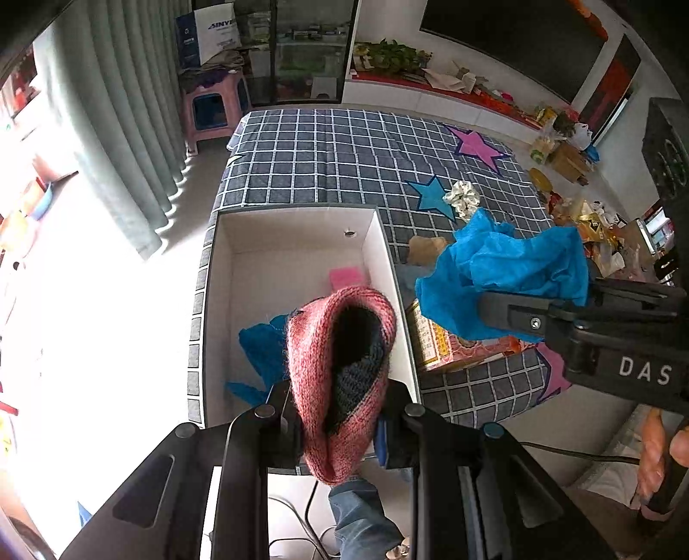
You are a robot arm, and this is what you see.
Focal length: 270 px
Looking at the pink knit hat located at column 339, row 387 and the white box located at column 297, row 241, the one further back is the white box.
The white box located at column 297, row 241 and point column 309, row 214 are 2.2 in apart.
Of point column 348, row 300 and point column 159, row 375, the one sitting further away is point column 159, row 375.
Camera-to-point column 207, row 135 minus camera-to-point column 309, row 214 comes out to 32.3 in.
